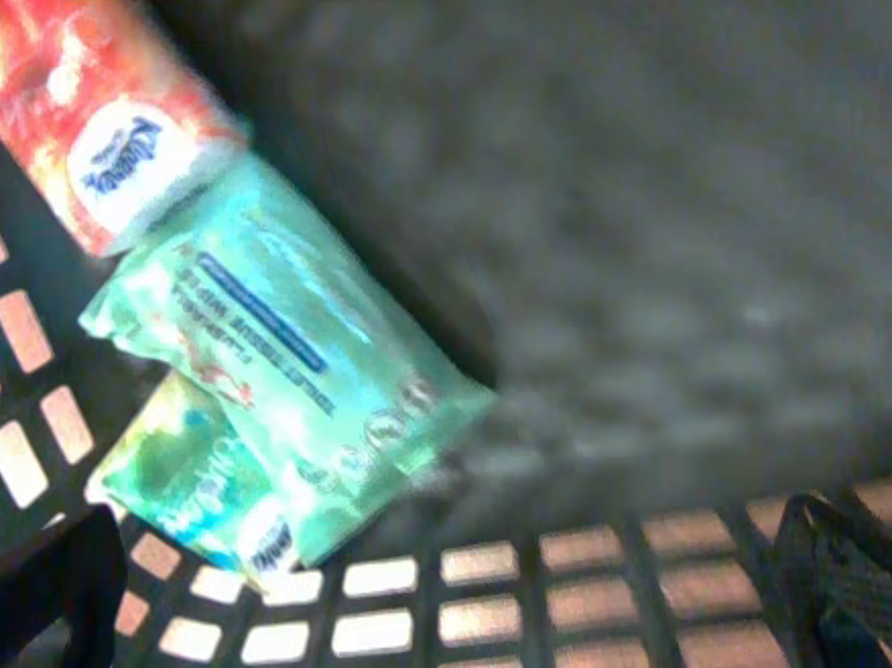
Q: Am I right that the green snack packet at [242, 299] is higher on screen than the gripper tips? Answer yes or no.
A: Yes.
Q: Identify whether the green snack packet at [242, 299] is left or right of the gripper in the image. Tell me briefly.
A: From the hand's current position, the green snack packet at [242, 299] is to the left.
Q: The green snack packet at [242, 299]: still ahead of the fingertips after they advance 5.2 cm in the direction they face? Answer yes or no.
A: yes
